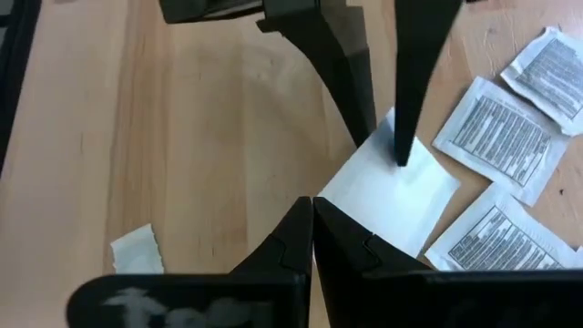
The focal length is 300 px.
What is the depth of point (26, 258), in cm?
15.0
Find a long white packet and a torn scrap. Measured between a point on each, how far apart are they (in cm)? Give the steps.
Long white packet: pixel (401, 195), depth ≈ 14.3 cm
Torn scrap: pixel (138, 251), depth ≈ 14.8 cm
Offset in the image plane ≈ 13.2 cm
Depth offset = 14.8 - 14.3 = 0.5 cm
Straight-line distance = sqrt(offset in the image plane^2 + depth offset^2) = sqrt(13.2^2 + 0.5^2) = 13.2 cm
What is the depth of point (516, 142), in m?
0.154
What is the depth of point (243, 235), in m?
0.148
